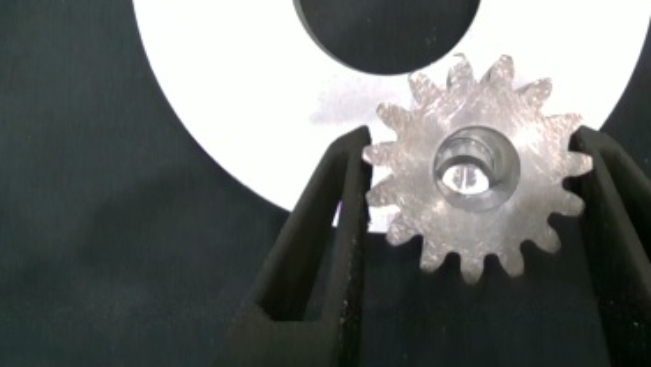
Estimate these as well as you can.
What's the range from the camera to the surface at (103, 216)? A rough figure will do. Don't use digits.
Nineteen centimetres.

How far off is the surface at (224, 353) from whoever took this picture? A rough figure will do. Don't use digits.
Eight centimetres.

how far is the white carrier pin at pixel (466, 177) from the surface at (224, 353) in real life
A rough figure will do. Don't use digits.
Five centimetres.

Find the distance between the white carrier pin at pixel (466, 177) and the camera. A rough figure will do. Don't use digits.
Eleven centimetres.

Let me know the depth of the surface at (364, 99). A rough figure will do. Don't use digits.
Fifteen centimetres.

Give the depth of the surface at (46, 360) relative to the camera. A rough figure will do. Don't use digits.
Twenty centimetres.

